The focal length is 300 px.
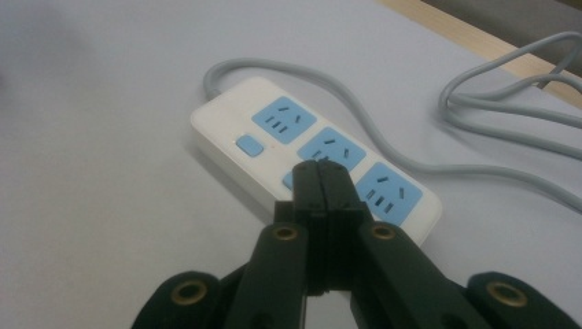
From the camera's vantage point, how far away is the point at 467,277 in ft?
0.600

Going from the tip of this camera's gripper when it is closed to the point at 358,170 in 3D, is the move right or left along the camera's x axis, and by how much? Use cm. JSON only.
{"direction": "right", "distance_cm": 3.4}

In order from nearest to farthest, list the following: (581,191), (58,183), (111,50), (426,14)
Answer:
(58,183)
(581,191)
(111,50)
(426,14)

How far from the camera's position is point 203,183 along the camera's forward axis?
207 millimetres

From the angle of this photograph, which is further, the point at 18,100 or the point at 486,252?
the point at 18,100

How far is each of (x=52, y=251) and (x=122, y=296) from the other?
0.053 metres

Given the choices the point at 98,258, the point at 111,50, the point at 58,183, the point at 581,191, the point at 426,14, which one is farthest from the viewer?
the point at 426,14

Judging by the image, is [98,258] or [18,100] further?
[18,100]

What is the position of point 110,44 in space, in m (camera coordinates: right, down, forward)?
(-0.172, -0.116, 0.284)

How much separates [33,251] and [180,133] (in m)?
0.115

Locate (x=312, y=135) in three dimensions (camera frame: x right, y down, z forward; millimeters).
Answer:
(15, -20, 200)

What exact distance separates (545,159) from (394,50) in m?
0.167

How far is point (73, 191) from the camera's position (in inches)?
7.76

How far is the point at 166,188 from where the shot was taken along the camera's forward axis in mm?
203

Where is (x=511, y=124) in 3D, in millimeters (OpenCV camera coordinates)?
(195, -36, 260)

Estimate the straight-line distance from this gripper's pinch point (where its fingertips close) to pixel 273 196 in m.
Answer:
0.065

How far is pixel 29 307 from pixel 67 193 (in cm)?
6.9

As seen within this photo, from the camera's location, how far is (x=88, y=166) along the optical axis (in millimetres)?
208

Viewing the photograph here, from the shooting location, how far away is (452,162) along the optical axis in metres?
0.233

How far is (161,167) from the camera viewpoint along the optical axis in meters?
0.212

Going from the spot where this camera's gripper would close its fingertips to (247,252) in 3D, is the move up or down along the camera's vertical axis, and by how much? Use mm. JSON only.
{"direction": "down", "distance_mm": 45}

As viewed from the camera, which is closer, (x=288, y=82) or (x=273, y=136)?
(x=273, y=136)

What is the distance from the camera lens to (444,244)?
0.194 m

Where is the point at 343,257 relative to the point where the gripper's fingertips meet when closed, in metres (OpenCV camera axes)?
(0.006, 0.017, -0.030)

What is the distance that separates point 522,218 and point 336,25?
252mm

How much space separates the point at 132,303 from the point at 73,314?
3.0cm

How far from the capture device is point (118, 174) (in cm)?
20.6
